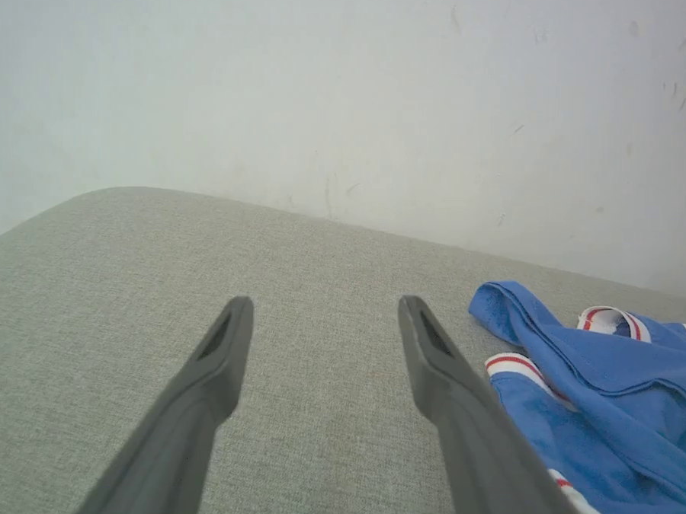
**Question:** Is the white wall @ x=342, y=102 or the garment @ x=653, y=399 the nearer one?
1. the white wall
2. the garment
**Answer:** 2. the garment

